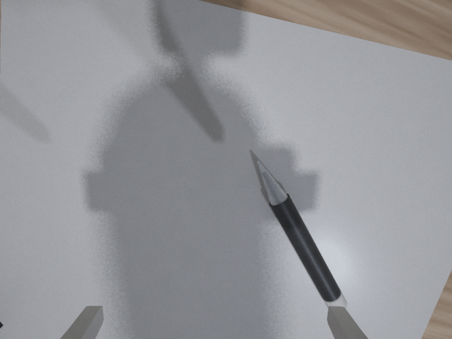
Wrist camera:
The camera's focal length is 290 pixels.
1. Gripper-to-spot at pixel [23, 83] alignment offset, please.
0.106 m to the left; 0.087 m up
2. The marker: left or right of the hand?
right
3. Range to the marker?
0.175 m
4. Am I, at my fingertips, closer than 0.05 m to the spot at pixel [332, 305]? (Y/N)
N
